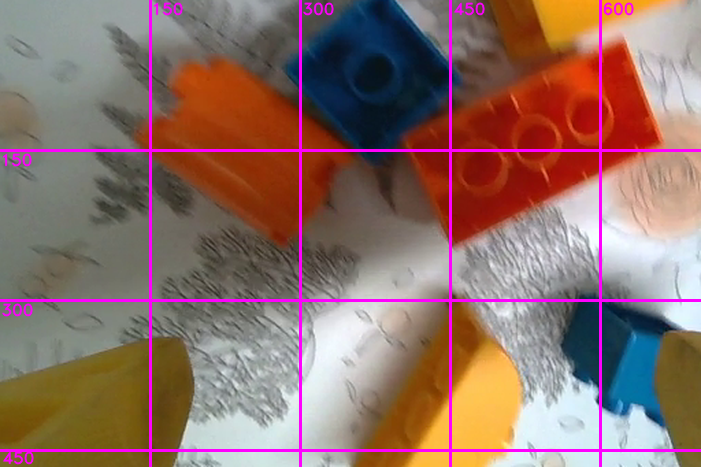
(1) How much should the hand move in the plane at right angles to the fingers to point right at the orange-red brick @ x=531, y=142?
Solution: 3.0 cm to the right; 1.5 cm up.
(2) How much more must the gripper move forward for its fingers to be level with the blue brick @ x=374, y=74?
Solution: ~6.2 cm.
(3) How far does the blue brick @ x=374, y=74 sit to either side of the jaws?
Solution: 1.2 cm to the left.
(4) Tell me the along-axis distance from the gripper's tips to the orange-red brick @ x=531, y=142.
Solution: ~6.0 cm.
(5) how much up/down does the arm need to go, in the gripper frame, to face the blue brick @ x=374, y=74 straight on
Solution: 3.3 cm up.
